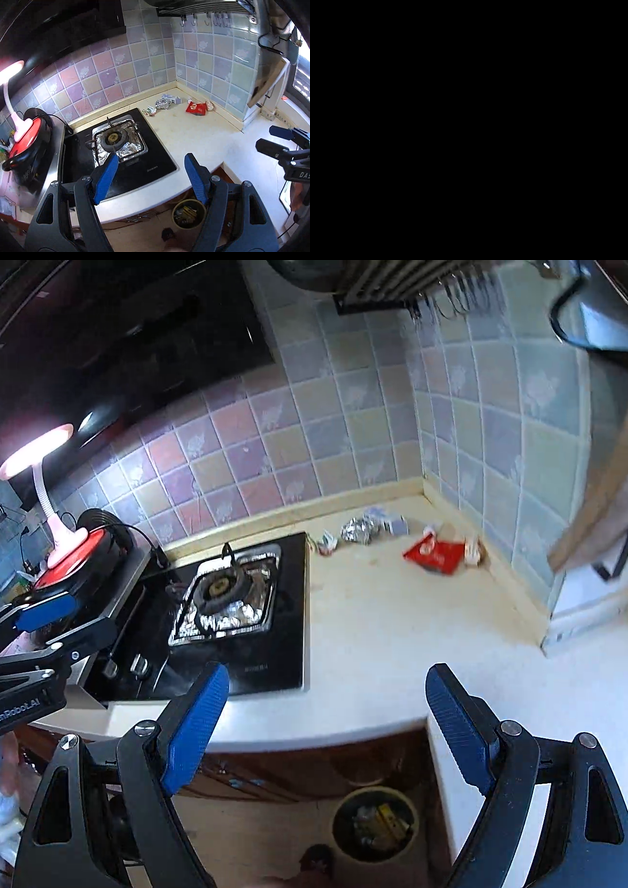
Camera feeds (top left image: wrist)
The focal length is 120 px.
1. the depth at the spot at (117, 194)? Reply in plain English.
That's 0.341 m.
2. How far into the scene is the cream worktop located at (194, 136), counting from the camera? Reply in plain English.
It's 0.482 m away.
3. Estimate the distance from the camera to the spot at (111, 220). Reply in plain English.
It's roughly 0.276 m from the lens.
4. Camera-wise, the spot at (205, 57) or the spot at (113, 191), which is closer? Reply in plain English.
The spot at (113, 191), I think.
